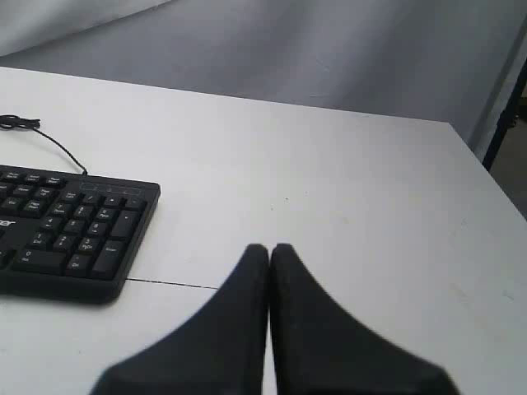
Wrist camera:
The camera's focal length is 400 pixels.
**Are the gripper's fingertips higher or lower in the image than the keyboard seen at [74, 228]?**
lower

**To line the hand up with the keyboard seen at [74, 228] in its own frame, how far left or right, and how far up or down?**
left: 15.7 centimeters, down: 8.4 centimeters

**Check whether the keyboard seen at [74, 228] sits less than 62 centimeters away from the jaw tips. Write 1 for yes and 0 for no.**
1

